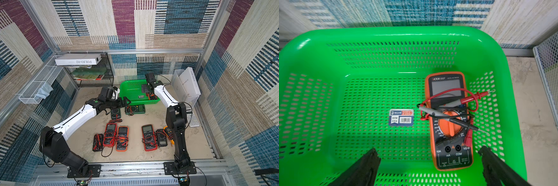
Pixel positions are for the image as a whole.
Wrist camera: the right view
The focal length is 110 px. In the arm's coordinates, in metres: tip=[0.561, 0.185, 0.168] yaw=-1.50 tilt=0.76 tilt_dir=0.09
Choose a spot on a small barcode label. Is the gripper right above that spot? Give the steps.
Small barcode label: at (401, 119)
Spot straight below the gripper: (430, 142)
Error right in the picture ~ -0.065 m
Error up in the picture ~ 0.042 m
Picture right, in the arm's axes = (cos(yaw), sin(yaw)) = (cos(-1.50), sin(-1.50)) = (0.071, -0.997)
Picture up, in the arm's axes = (-sin(yaw), cos(yaw)) = (0.997, 0.071)
Move = error right * picture right + error up * picture up = -0.065 * (0.071, -0.997) + 0.042 * (0.997, 0.071) = (0.037, 0.068) m
Goal = tip + move = (0.561, 0.185) + (0.037, 0.068) = (0.598, 0.253) m
Distance to move = sqrt(0.037**2 + 0.068**2) = 0.077 m
Lined up (within 0.02 m)? 0.077 >= 0.02, so no
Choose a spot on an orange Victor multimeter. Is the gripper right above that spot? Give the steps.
Orange Victor multimeter: at (450, 130)
Spot straight below the gripper: (430, 142)
Error right in the picture ~ 0.037 m
Error up in the picture ~ 0.020 m
Picture right, in the arm's axes = (cos(yaw), sin(yaw)) = (cos(-1.50), sin(-1.50)) = (0.071, -0.997)
Picture up, in the arm's axes = (-sin(yaw), cos(yaw)) = (0.997, 0.071)
Move = error right * picture right + error up * picture up = 0.037 * (0.071, -0.997) + 0.020 * (0.997, 0.071) = (0.023, -0.035) m
Goal = tip + move = (0.561, 0.185) + (0.023, -0.035) = (0.584, 0.150) m
Distance to move = sqrt(0.023**2 + (-0.035)**2) = 0.042 m
Lined up (within 0.02 m)? 0.042 >= 0.02, so no
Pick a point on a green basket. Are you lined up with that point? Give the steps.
Green basket: at (394, 32)
Spot straight below the gripper: (430, 142)
Error right in the picture ~ -0.063 m
Error up in the picture ~ 0.167 m
Picture right, in the arm's axes = (cos(yaw), sin(yaw)) = (cos(-1.50), sin(-1.50)) = (0.071, -0.997)
Picture up, in the arm's axes = (-sin(yaw), cos(yaw)) = (0.997, 0.071)
Move = error right * picture right + error up * picture up = -0.063 * (0.071, -0.997) + 0.167 * (0.997, 0.071) = (0.162, 0.075) m
Goal = tip + move = (0.561, 0.185) + (0.162, 0.075) = (0.723, 0.260) m
Distance to move = sqrt(0.162**2 + 0.075**2) = 0.179 m
Lined up (within 0.02 m)? 0.179 >= 0.02, so no
